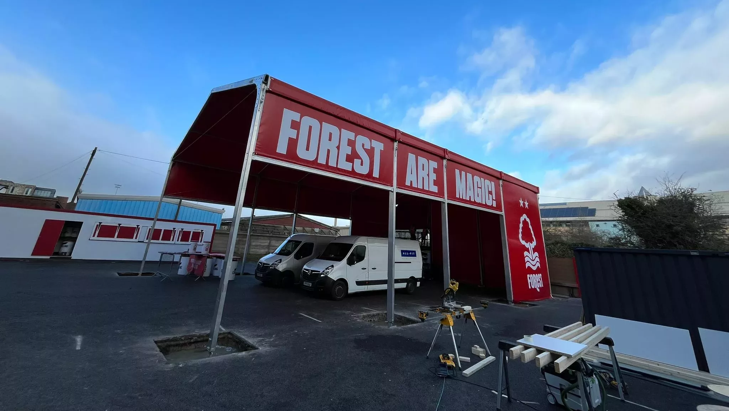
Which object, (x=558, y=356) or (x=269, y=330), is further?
(x=269, y=330)

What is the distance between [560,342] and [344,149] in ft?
17.4

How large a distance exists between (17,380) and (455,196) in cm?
945

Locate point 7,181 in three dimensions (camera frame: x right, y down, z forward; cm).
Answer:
(-3853, -254, 2709)

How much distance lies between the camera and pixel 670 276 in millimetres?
4094

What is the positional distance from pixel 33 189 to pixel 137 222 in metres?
24.3

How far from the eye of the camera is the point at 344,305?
790 cm

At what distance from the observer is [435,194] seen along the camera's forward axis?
816cm

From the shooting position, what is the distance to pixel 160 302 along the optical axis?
6.57 metres

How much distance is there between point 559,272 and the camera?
13.4 meters

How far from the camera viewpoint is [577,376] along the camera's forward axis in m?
2.37

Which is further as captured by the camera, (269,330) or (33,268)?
(33,268)

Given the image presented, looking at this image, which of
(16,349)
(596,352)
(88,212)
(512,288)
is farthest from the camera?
(88,212)

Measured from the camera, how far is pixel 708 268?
383cm

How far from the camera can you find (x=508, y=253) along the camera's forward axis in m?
10.3

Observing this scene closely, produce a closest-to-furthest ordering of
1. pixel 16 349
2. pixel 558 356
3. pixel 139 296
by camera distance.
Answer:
pixel 558 356 → pixel 16 349 → pixel 139 296

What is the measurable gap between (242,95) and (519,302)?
12.0 meters

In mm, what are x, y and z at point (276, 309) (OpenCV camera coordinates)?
(-2397, 2807, 6801)

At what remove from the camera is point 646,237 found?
12117 mm

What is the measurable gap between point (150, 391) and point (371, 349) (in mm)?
3037

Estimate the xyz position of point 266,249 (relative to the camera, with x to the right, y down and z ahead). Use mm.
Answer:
(-8671, 3903, 22188)

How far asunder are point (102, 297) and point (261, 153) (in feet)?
20.4

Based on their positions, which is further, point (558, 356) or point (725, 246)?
point (725, 246)
